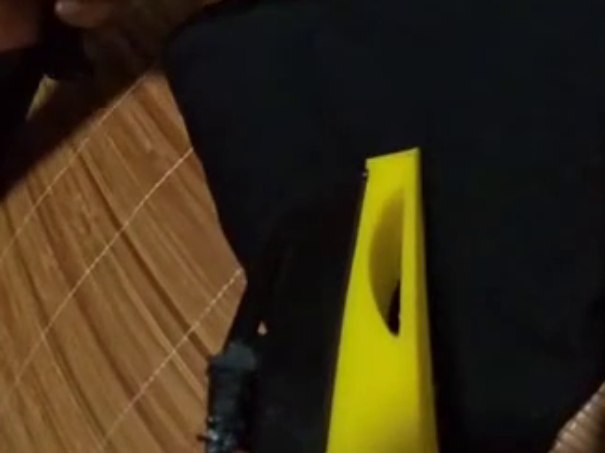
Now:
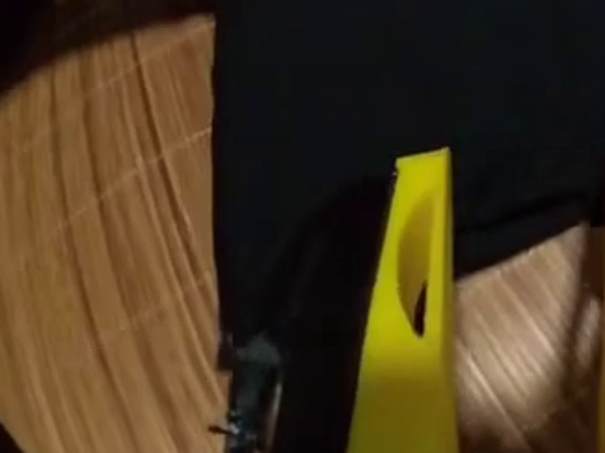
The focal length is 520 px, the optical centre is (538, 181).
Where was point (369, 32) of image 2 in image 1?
[392, 106]
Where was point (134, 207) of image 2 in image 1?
[176, 396]
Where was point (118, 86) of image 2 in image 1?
[104, 261]
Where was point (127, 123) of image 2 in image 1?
[130, 301]
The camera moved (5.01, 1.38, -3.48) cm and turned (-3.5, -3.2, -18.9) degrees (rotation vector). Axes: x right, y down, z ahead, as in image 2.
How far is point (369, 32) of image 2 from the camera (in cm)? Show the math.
Same point in image 1: (392, 106)
Lens distortion: too large to triangulate
Depth by eye ≈ 24.4 cm
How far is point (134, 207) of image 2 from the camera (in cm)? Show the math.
Same point in image 1: (176, 396)
Lens distortion: too large to triangulate
Depth by eye ≈ 23.6 cm
